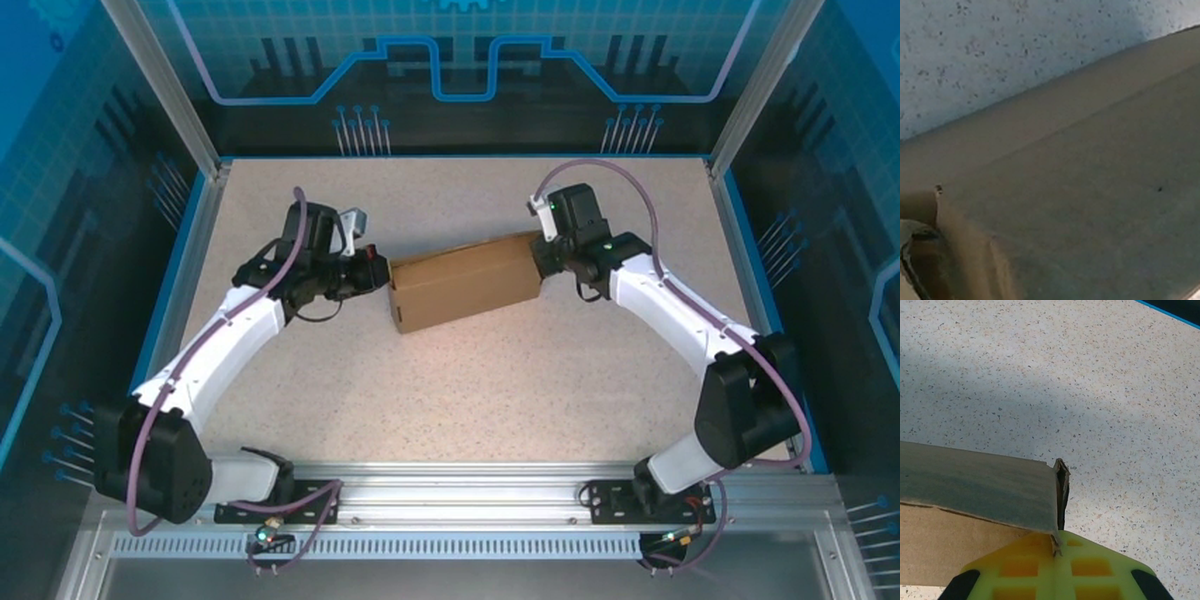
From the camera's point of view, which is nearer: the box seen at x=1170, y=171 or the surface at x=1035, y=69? box seen at x=1170, y=171
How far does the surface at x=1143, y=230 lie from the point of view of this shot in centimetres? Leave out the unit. 10.4
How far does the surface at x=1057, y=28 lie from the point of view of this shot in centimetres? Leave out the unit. 35.0
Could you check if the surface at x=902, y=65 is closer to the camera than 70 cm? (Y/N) Y
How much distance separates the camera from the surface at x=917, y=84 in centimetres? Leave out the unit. 28.7
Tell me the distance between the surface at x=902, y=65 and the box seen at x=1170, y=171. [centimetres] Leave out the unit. 19.6
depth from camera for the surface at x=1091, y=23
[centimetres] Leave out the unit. 36.9
